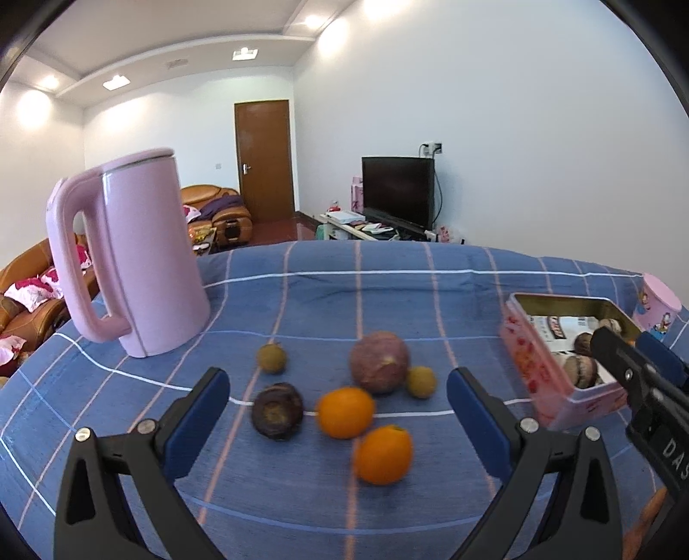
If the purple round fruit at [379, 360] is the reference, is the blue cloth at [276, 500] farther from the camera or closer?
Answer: closer
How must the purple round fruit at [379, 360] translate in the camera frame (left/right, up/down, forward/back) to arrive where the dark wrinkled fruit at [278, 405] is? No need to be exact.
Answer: left 3 in, down 1 in and back 1 in
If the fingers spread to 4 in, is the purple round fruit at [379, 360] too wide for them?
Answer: no
